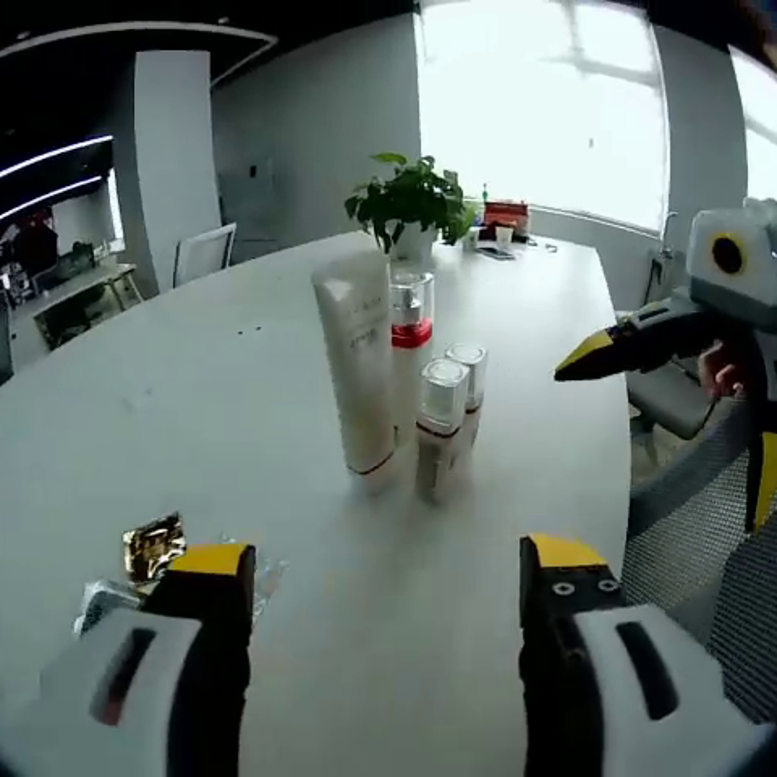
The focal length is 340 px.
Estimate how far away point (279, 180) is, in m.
2.731
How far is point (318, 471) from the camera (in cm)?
30.9
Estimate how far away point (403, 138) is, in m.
2.056
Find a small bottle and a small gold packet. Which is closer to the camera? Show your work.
Small bottle: at (444, 379), depth ≈ 20.9 cm
Small gold packet: at (152, 543), depth ≈ 23.1 cm
Compare the depths: 20.9 < 23.1
Closer: small bottle
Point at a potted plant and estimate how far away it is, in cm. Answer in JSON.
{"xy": [416, 206], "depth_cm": 85.5}
